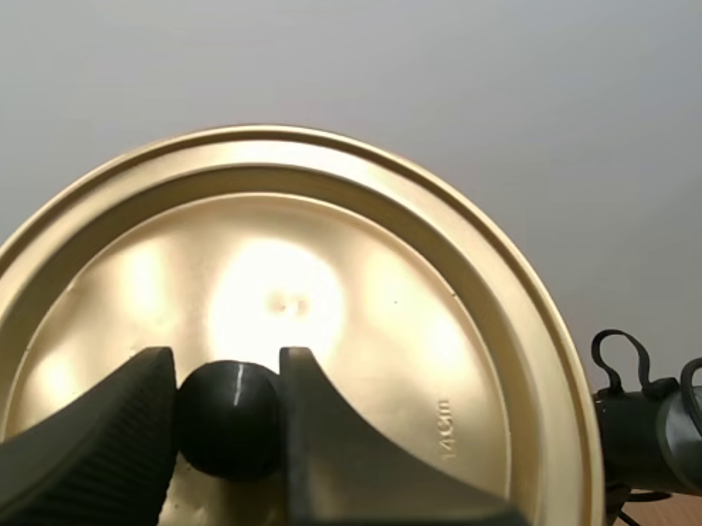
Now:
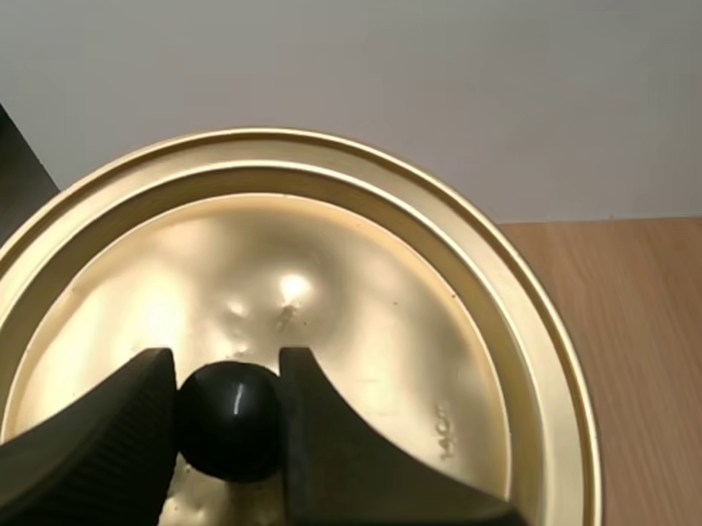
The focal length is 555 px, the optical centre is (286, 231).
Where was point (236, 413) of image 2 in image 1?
moved
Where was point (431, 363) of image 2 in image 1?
moved
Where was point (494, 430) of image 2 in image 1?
moved
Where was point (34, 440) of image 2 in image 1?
on the gripper
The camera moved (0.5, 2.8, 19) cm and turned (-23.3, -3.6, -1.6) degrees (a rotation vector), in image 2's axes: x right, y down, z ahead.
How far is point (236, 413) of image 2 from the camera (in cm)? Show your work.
Same point in image 1: it moved, so can't triangulate
Estimated depth ≈ 11.2 cm
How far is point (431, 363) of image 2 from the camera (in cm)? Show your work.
Same point in image 1: it moved, so can't triangulate
Estimated depth ≈ 13.7 cm
